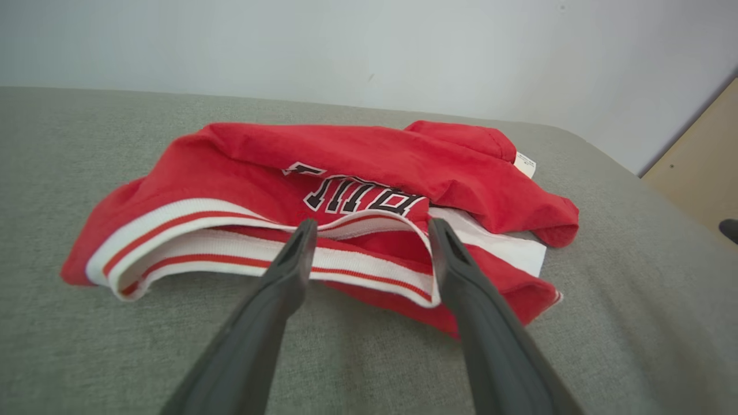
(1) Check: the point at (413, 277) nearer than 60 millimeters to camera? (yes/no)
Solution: no
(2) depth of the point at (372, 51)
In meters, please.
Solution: Looks like 0.509 meters.
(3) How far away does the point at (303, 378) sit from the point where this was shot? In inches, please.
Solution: It's roughly 5.5 inches from the lens.
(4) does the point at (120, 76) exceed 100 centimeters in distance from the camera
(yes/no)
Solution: no
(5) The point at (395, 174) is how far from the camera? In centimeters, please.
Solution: 19.5 centimeters, roughly.
